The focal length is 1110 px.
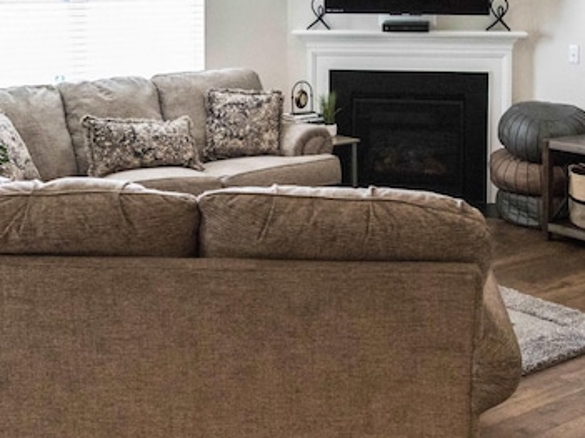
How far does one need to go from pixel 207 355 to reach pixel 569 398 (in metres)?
1.70

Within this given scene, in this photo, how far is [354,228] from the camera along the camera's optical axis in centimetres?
269

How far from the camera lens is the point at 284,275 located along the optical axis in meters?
2.70

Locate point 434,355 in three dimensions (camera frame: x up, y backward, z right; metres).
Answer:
(-0.33, -2.71, 0.34)

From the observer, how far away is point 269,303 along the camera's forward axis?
2.71 meters

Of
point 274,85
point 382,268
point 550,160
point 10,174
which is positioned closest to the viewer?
point 382,268

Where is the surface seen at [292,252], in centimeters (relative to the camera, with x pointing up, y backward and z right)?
(-8, -272, 0)

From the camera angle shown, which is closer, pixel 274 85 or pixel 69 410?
pixel 69 410

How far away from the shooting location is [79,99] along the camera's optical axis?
6075mm

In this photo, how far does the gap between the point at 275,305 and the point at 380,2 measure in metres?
4.71

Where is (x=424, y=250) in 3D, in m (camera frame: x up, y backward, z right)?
(-0.08, -2.69, 0.32)

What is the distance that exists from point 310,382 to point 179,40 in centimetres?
468

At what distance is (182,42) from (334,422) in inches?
186

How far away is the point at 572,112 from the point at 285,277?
4244mm

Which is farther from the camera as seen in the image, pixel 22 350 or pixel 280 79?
pixel 280 79

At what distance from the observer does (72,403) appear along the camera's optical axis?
281cm

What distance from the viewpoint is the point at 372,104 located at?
290 inches

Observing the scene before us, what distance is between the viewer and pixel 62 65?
6599mm

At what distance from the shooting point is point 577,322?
4.77m

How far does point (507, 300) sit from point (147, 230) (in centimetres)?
271

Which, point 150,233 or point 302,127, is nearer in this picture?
point 150,233

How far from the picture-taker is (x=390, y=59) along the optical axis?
7.23 m

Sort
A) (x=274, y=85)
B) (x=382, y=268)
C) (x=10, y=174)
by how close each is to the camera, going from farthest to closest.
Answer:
(x=274, y=85) > (x=10, y=174) > (x=382, y=268)
